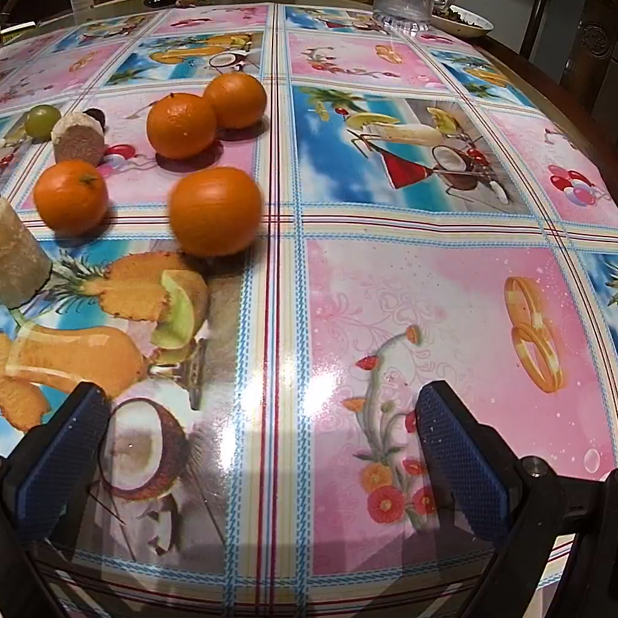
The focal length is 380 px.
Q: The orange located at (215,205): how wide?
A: It's about 3.3 cm across.
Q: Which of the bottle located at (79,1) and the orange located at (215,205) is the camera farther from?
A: The bottle is more distant.
